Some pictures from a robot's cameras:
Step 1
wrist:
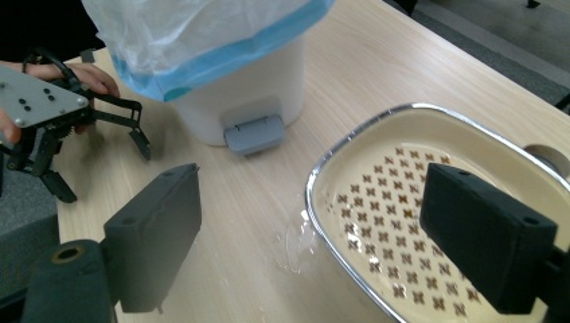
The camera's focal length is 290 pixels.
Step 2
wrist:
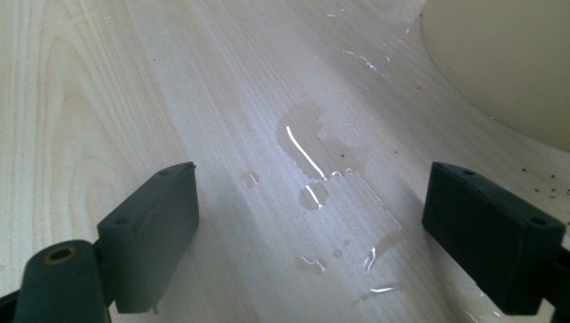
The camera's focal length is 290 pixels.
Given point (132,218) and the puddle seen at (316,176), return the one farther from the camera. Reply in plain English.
The puddle seen at (316,176), by depth.
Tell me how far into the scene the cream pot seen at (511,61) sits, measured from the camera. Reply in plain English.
Around 106 mm.
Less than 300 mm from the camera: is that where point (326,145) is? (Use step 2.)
Yep.
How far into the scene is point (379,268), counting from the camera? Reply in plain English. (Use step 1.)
Roughly 181 mm.
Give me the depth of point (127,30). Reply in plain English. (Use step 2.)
Around 153 mm.
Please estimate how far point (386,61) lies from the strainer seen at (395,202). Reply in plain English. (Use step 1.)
I'd say 317 mm.
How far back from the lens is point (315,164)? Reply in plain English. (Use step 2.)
Approximately 114 mm.
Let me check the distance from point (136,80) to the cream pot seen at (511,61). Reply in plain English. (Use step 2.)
approx 155 mm
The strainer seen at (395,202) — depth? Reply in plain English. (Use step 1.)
Approximately 205 mm.
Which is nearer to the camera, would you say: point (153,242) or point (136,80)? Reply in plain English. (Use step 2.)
Closer: point (153,242)
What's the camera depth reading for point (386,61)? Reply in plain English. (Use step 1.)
That's 451 mm.
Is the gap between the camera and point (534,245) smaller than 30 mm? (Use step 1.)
Nope.
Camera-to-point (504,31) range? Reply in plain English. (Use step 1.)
1542 mm from the camera.
